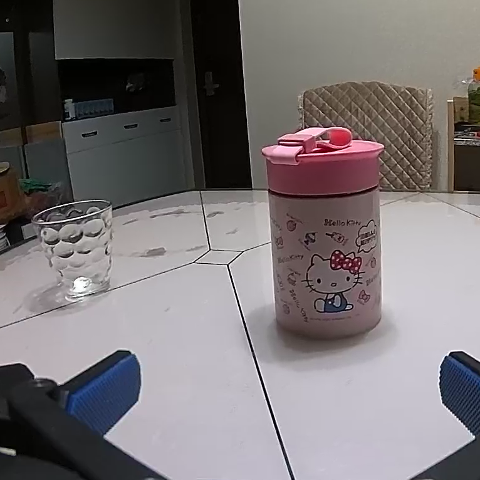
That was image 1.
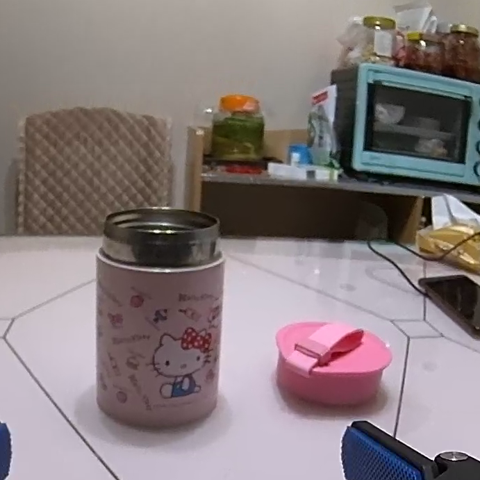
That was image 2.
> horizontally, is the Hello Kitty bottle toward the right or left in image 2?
Left.
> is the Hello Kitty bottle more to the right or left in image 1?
Right.
